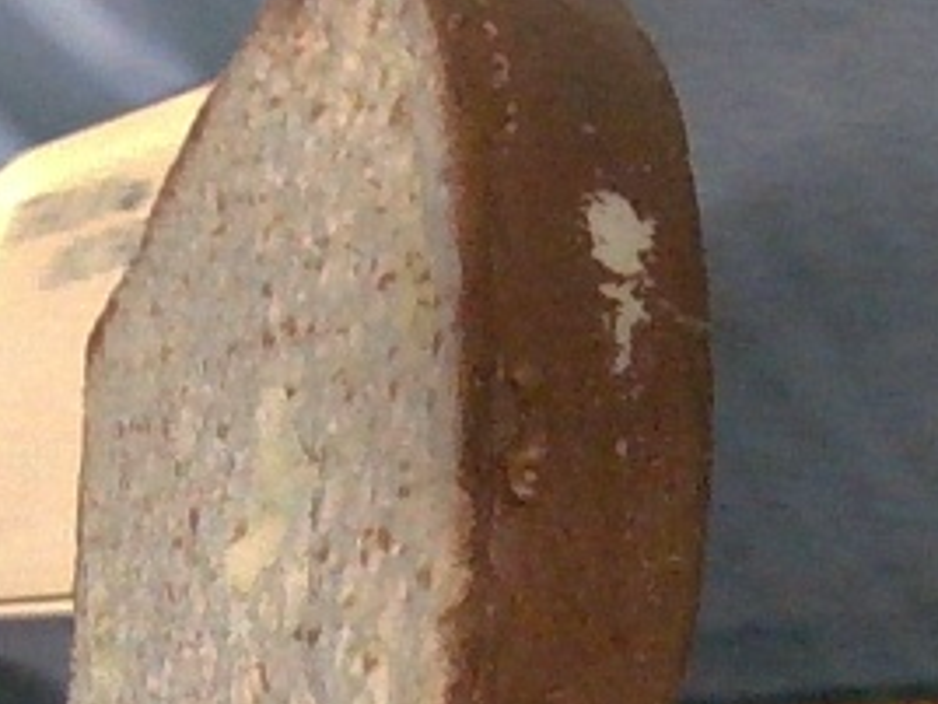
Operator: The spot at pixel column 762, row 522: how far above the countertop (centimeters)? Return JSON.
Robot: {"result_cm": 0.0}
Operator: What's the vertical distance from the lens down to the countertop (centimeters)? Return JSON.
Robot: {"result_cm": 28.8}
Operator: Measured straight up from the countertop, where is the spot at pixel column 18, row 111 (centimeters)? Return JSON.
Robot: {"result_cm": 2.0}
